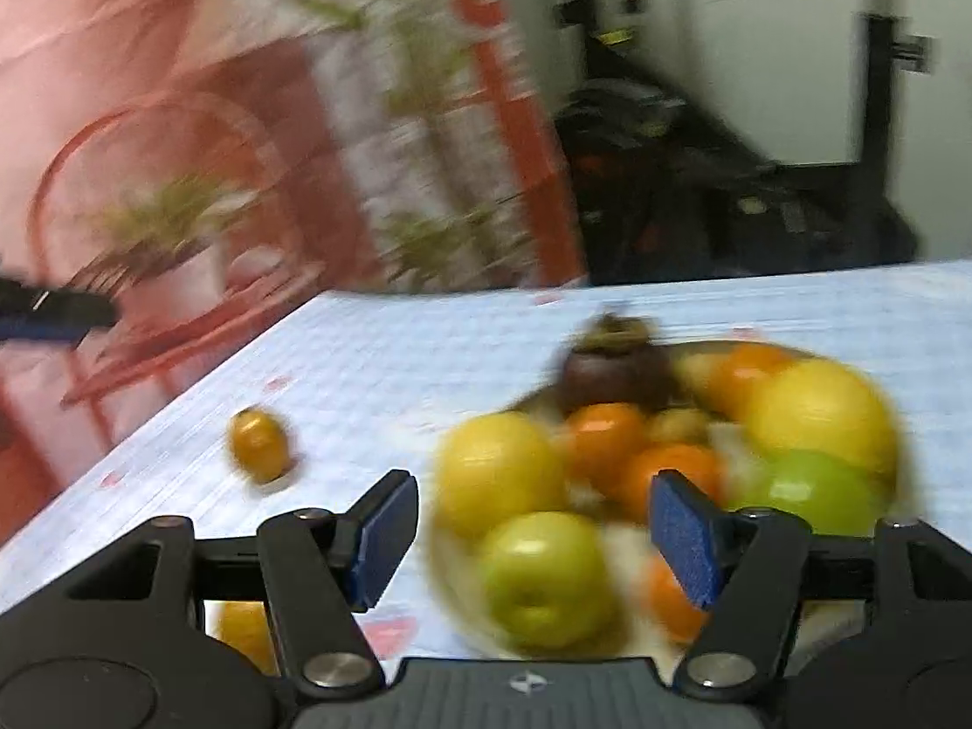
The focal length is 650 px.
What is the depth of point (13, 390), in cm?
70.9
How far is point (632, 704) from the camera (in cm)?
5.2
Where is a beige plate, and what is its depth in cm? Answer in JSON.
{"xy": [457, 602], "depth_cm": 21.8}
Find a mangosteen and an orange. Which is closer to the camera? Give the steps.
Mangosteen: pixel (612, 362), depth ≈ 27.5 cm
Orange: pixel (665, 602), depth ≈ 18.9 cm
Compare the depths: 18.9 < 27.5
Closer to the camera: orange
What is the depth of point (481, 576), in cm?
20.2
